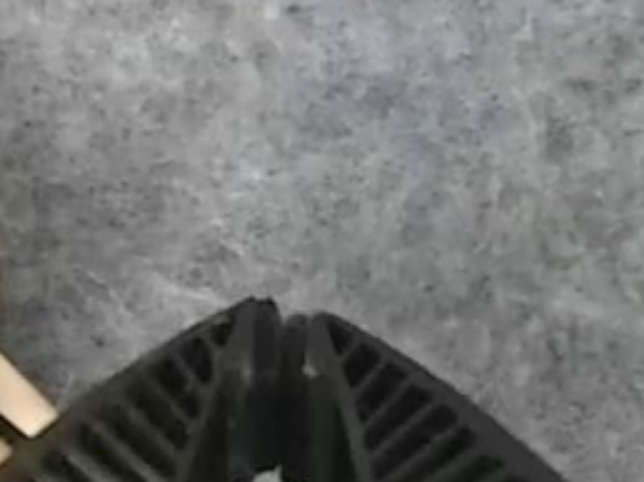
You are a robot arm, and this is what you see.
Is point (303, 445) at less than 300 millimeters from the camera?
Yep.
Estimate the distance between the camera and point (161, 213). Answer in a sentence.
It's about 143 millimeters away.
What is the distance between point (303, 445) and point (275, 455), measured point to point? Tell me briefly.
5 millimeters or so.
what's the real distance point (138, 315) to point (250, 68)
Tell me briefly.
About 34 millimeters.
Which is nearer in depth, point (138, 315) or point (188, 368)? Answer in a sentence.
Pretty sure it's point (188, 368).
